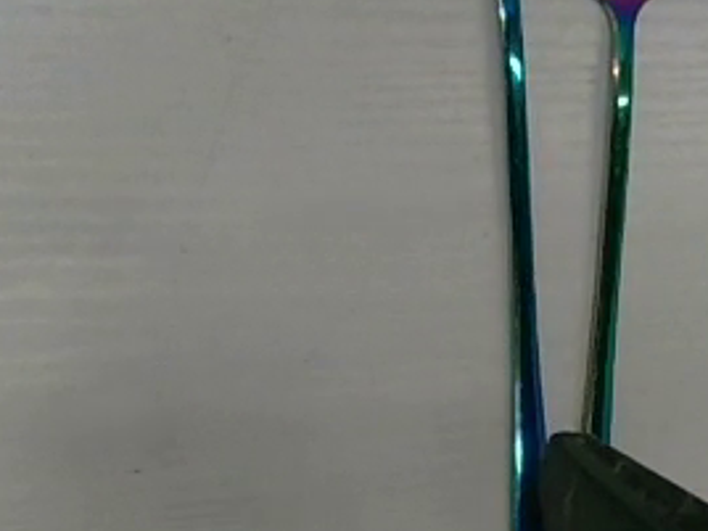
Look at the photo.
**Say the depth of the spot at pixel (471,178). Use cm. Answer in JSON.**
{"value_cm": 22.8}

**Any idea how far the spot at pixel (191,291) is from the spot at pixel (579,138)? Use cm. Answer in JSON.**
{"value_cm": 9.1}

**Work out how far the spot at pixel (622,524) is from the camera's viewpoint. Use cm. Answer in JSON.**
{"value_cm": 11.4}

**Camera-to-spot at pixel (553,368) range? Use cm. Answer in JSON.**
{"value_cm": 23.9}

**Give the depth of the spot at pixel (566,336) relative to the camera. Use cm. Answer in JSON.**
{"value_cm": 23.9}

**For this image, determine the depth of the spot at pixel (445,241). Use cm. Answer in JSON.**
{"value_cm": 22.9}

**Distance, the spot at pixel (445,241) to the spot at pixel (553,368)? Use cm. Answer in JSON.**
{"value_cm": 4.0}

